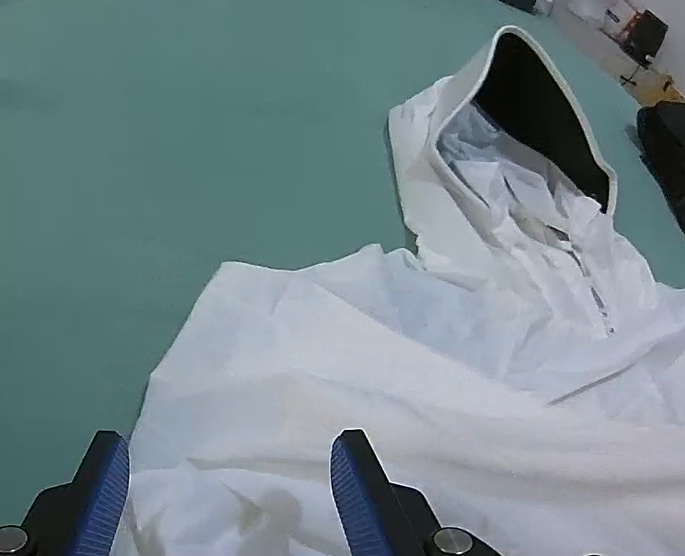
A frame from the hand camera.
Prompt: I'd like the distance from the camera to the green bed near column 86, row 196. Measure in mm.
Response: Approx. 228 mm.

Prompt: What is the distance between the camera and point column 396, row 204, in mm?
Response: Approx. 316 mm.

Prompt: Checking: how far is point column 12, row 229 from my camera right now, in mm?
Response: Approx. 198 mm.

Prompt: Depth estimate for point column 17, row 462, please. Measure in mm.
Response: Approx. 140 mm.

